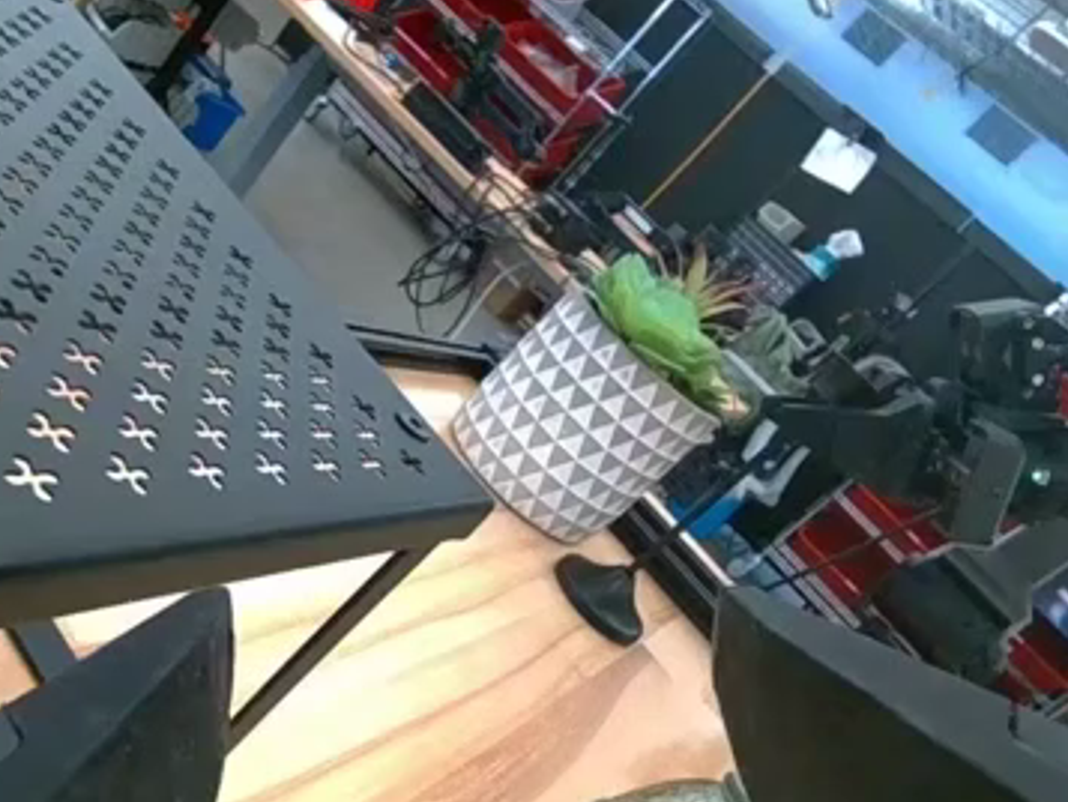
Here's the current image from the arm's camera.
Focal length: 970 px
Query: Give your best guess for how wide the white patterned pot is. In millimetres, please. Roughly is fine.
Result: Around 124 millimeters.
